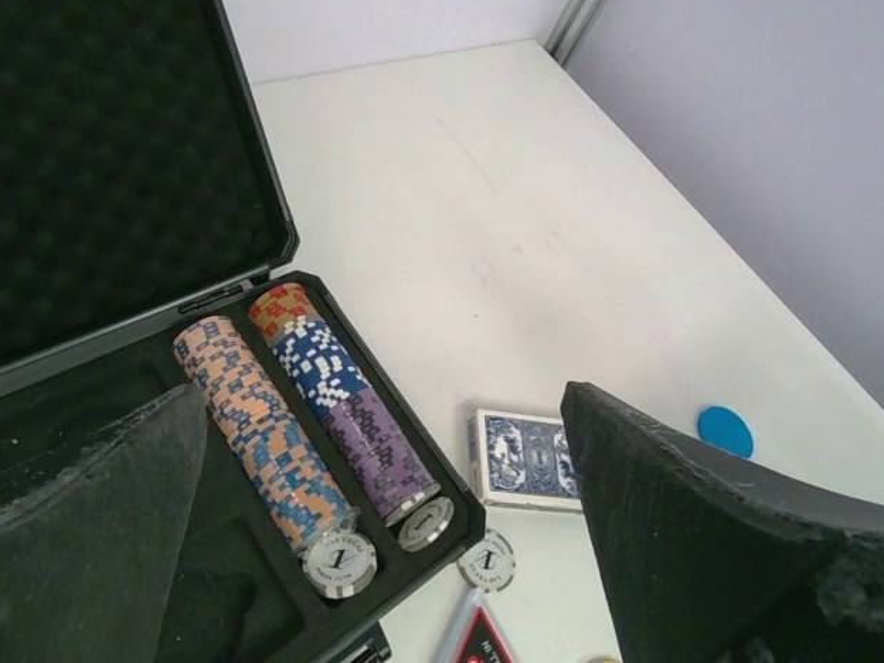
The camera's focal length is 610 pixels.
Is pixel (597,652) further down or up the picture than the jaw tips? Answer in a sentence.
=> Pixel (597,652) is further down in the picture.
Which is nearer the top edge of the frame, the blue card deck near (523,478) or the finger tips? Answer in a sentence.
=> The finger tips are nearer the top of the frame than the blue card deck near (523,478).
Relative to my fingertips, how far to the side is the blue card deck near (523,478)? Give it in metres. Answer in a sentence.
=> I need to move sideways to line up with the blue card deck near (523,478), and the move is 0.092 m right.
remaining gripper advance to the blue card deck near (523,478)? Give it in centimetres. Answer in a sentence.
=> Along the gripper's pointing direction, the blue card deck near (523,478) lies ahead of the fingertips by 10.3 cm.
